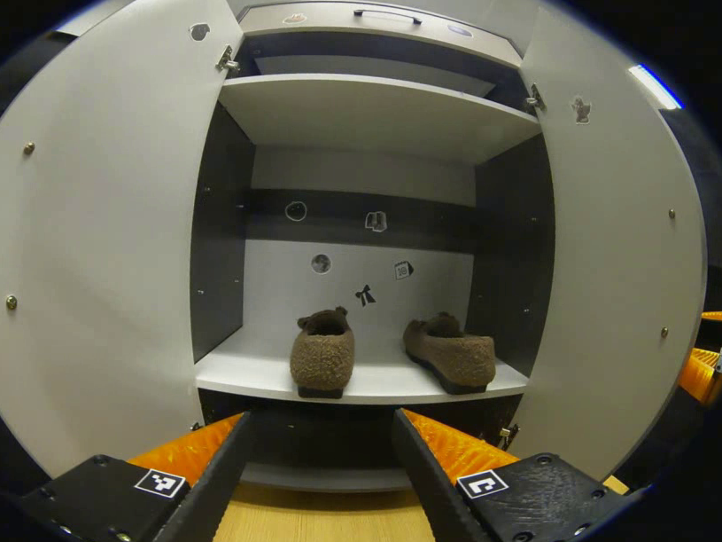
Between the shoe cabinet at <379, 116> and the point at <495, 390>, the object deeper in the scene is the shoe cabinet at <379, 116>.
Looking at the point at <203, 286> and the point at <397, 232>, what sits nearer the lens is the point at <203, 286>.
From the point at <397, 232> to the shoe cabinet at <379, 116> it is 26.8 cm.
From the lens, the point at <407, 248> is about 58.7 cm away.
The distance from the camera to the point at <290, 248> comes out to 56.1 cm.
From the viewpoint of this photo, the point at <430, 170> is 58.5 cm away.
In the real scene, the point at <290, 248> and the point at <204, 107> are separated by 35.6 cm, point to point.
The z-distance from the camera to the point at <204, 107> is 26.6 cm.
